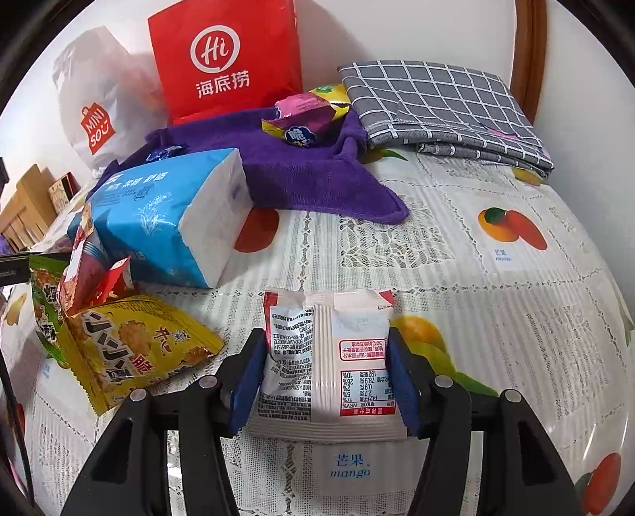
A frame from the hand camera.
[request] Which is farther away in this picture, the spot at [210, 151] or the spot at [391, 371]?
[reply] spot at [210, 151]
[request] quick check: the spot at [137, 390] or the spot at [439, 266] closer to cam?
[reply] spot at [137, 390]
[request] what depth is the spot at [219, 158] at
(in centimetres)
[reply] 14.8
[request] What's the camera's distance to the spot at [320, 234] in centimetres?
[reply] 17.3
